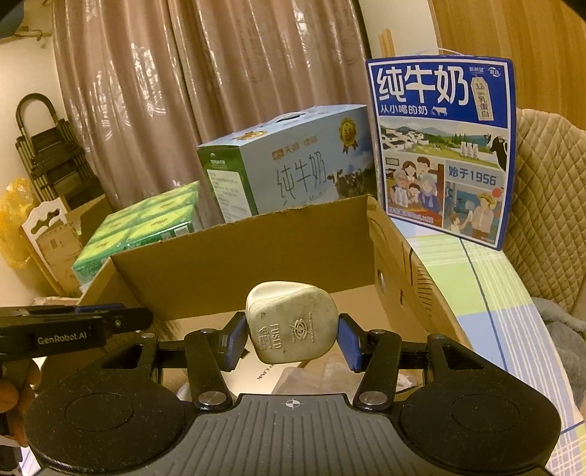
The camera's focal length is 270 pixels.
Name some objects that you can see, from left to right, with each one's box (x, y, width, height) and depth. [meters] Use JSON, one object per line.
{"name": "open cardboard box", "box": [41, 196, 429, 191], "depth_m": 0.317}
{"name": "brown curtain", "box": [53, 0, 315, 207], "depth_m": 1.125}
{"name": "green tissue pack", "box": [72, 182, 131, 103], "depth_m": 0.465}
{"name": "blue milk carton box", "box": [198, 105, 179, 117], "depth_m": 0.377}
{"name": "clear plastic bag", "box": [272, 354, 148, 48], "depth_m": 0.251}
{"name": "blue milk carton box", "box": [367, 55, 149, 195], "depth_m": 0.310}

